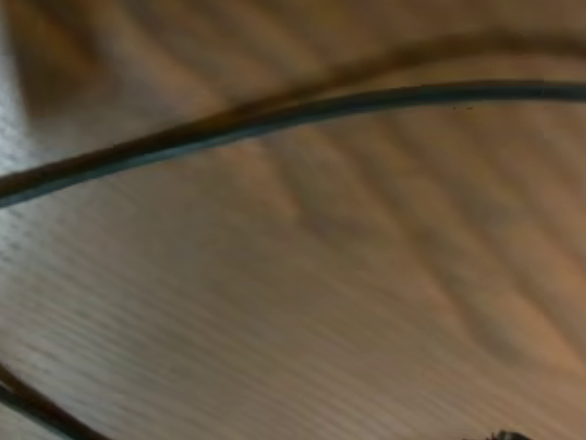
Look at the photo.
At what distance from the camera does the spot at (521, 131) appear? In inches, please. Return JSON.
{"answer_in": 6.9}
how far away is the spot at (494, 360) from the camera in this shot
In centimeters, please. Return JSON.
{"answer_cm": 21.7}
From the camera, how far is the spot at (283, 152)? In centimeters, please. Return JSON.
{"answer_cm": 16.0}
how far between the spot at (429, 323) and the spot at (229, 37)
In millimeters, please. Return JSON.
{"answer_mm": 109}
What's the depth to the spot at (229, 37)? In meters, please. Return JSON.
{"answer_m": 0.142}
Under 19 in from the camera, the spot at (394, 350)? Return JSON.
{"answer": true}
